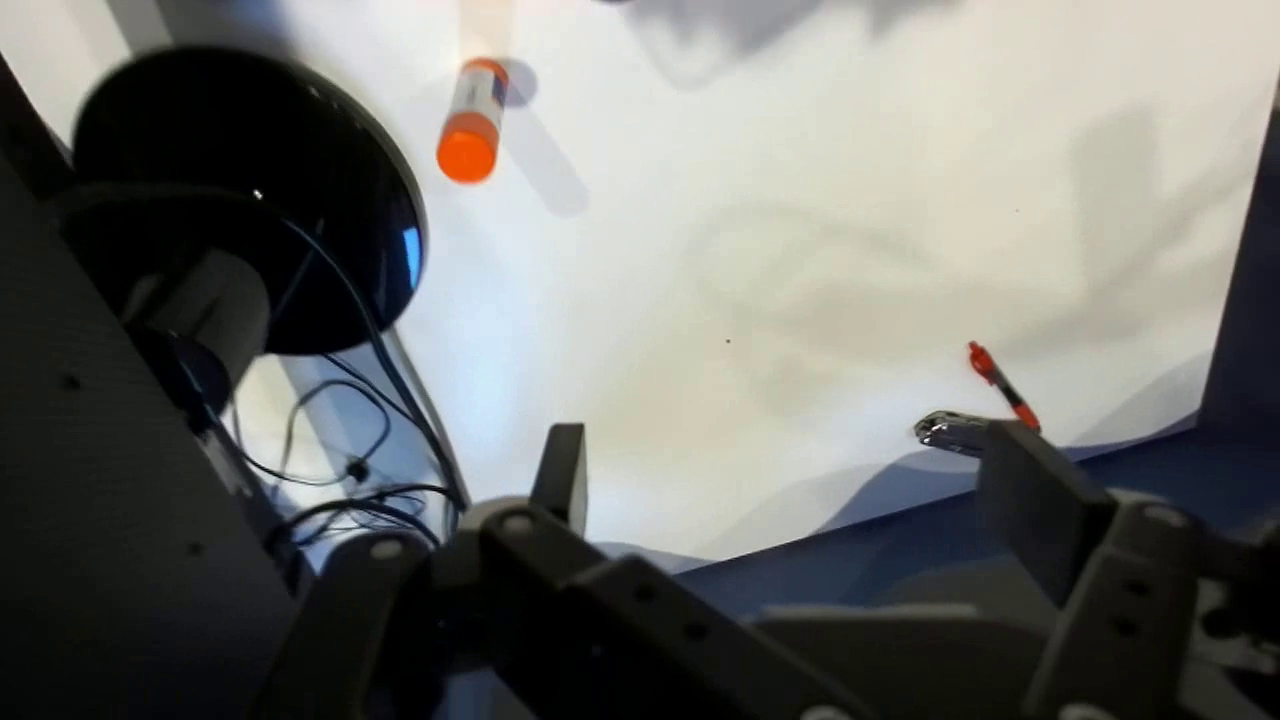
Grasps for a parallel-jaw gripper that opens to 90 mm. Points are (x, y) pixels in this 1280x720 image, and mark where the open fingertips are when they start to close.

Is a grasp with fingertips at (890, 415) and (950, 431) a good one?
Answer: No

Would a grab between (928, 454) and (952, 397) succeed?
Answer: Yes

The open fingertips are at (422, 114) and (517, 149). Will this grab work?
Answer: Yes

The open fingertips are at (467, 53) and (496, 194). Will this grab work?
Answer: Yes

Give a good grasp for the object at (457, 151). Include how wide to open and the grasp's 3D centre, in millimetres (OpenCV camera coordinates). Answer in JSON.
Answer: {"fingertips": [[420, 116], [520, 143]], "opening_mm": 48, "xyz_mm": [-84, -113, 354]}

